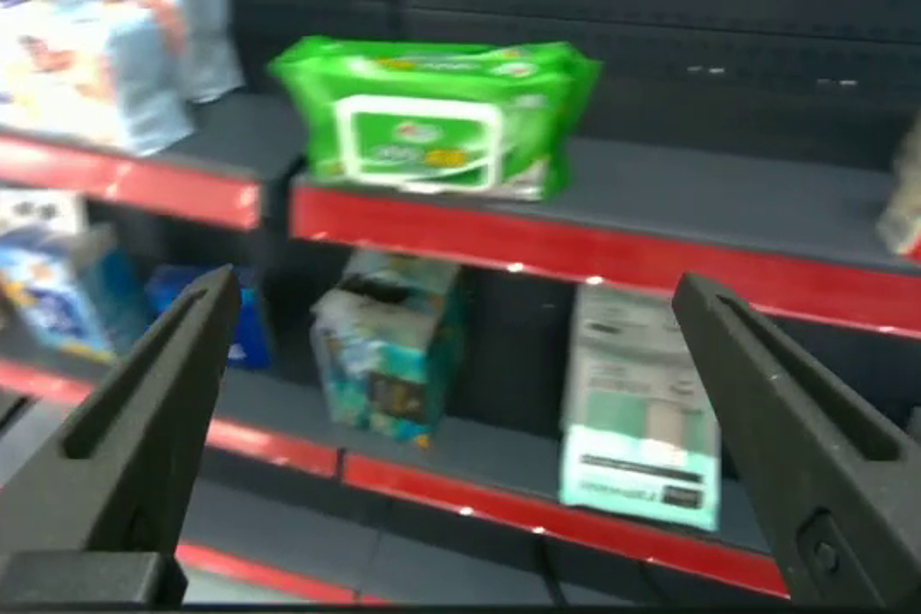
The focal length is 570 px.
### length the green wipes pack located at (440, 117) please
196 millimetres

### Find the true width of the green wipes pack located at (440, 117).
105 millimetres

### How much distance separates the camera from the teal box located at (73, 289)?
804 millimetres

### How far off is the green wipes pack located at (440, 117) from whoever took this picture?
388 millimetres

